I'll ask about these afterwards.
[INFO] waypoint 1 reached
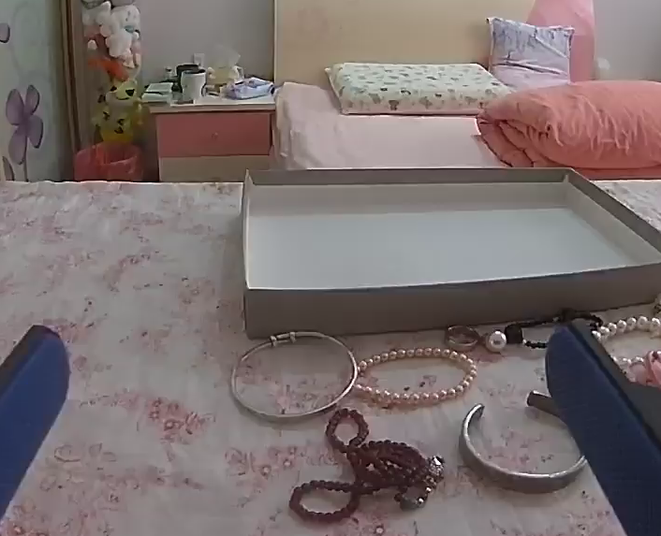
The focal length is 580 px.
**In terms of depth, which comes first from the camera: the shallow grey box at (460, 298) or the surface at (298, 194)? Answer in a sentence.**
The nearer to the camera, of the shallow grey box at (460, 298) and the surface at (298, 194), is the shallow grey box at (460, 298).

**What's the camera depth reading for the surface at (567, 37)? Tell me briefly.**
The depth at the surface at (567, 37) is 2.27 meters.

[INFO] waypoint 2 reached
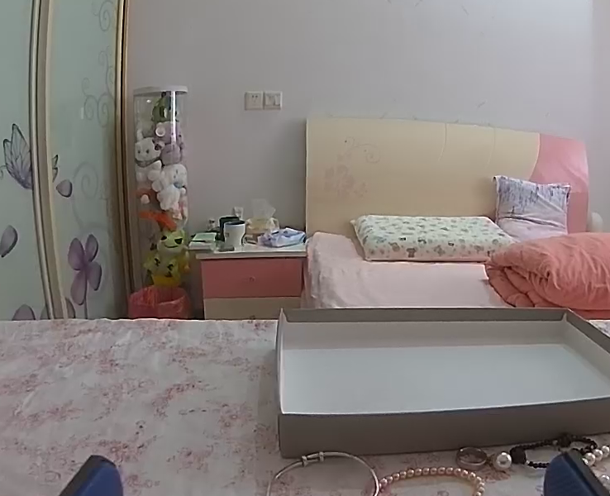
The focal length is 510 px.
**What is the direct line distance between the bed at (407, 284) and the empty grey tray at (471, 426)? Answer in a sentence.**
The actual distance between the bed at (407, 284) and the empty grey tray at (471, 426) is close to 1.43 meters.

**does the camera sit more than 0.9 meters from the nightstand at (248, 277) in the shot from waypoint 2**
Yes

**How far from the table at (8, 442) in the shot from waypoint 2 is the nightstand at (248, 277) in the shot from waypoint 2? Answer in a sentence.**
The nightstand at (248, 277) in the shot from waypoint 2 and the table at (8, 442) in the shot from waypoint 2 sit about 1.83 meters from each other.

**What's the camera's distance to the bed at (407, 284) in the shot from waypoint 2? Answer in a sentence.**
Judging by eye, the bed at (407, 284) in the shot from waypoint 2 is 1.73 meters from the camera.

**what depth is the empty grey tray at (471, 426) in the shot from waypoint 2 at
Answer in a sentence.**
Judging by eye, the empty grey tray at (471, 426) in the shot from waypoint 2 is 0.32 meters from the camera.

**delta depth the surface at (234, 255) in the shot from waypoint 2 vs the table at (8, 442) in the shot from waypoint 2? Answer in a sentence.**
Compared with the table at (8, 442) in the shot from waypoint 2, the surface at (234, 255) in the shot from waypoint 2 is farther from the lens by 1.81 meters.

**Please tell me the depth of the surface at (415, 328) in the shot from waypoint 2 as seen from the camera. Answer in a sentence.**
Looking through the camera, the surface at (415, 328) in the shot from waypoint 2 is about 0.52 meters away.

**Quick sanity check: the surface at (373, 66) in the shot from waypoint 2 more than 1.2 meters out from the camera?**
Yes

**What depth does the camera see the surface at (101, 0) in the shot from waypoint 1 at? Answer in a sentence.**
Measured from the camera, the surface at (101, 0) in the shot from waypoint 1 is 1.90 meters away.

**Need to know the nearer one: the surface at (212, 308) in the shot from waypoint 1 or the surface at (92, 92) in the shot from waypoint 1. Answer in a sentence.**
Looking at the surface at (212, 308) in the shot from waypoint 1 and the surface at (92, 92) in the shot from waypoint 1, the camera sits closer to the surface at (212, 308) in the shot from waypoint 1.

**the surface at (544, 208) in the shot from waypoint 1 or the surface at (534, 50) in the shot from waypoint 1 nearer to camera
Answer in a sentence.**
Comparing the surface at (544, 208) in the shot from waypoint 1 and the surface at (534, 50) in the shot from waypoint 1, the smaller distance from the camera belongs to the surface at (544, 208) in the shot from waypoint 1.

